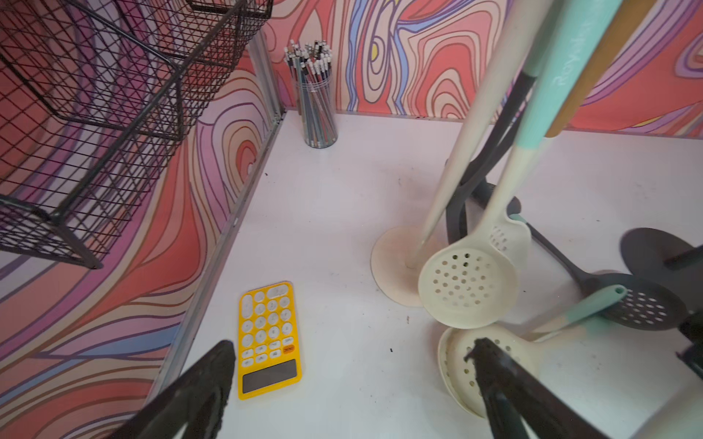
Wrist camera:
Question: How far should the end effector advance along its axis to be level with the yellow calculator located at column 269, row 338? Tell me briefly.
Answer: I'd say 18.4 cm.

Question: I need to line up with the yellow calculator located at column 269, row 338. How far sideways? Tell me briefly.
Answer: Just about 12.3 cm left.

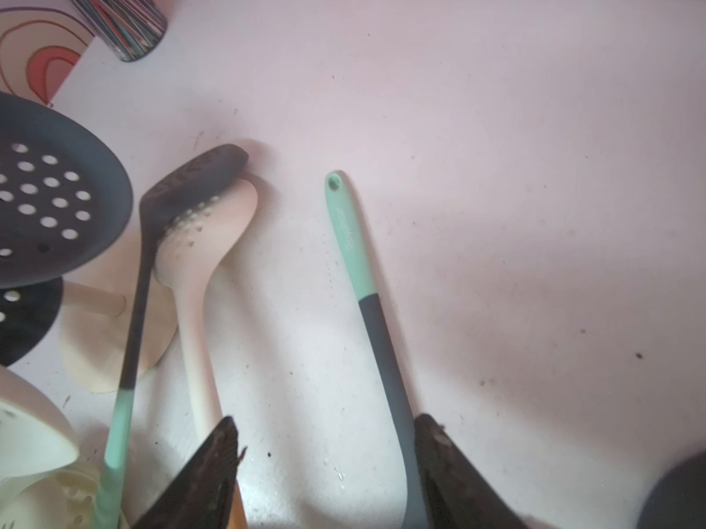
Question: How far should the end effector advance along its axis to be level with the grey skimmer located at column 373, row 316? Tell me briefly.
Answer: I'd say 10.6 cm.

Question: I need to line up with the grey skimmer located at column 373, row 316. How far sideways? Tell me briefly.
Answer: Just about 3.2 cm right.

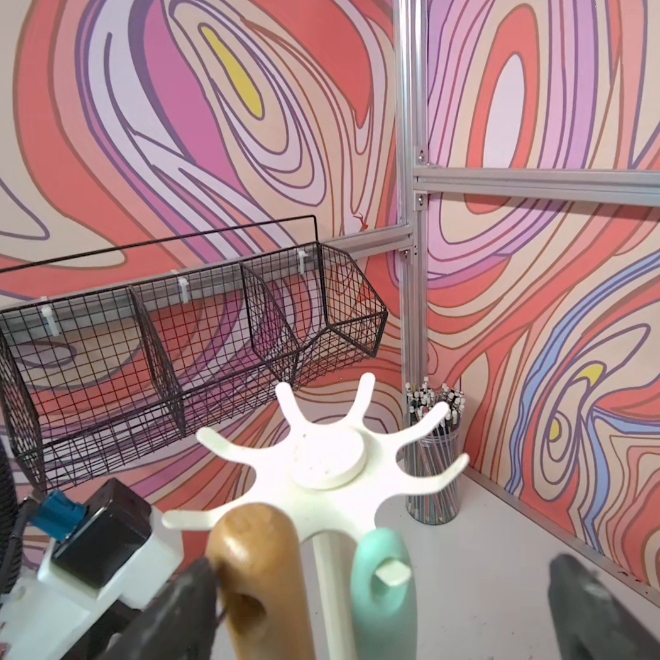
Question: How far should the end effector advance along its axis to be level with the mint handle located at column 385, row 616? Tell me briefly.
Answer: I'd say 1.0 cm.

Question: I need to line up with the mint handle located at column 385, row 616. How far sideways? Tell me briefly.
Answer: Just about 0.1 cm right.

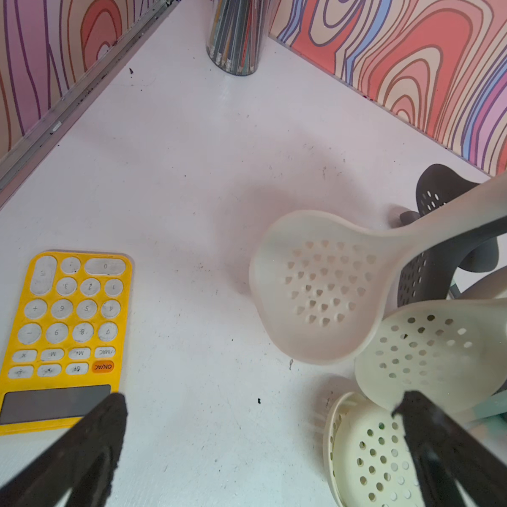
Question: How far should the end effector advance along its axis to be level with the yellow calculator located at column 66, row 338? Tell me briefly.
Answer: I'd say 12.1 cm.

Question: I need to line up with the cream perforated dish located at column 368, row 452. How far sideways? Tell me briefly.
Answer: Just about 9.5 cm right.

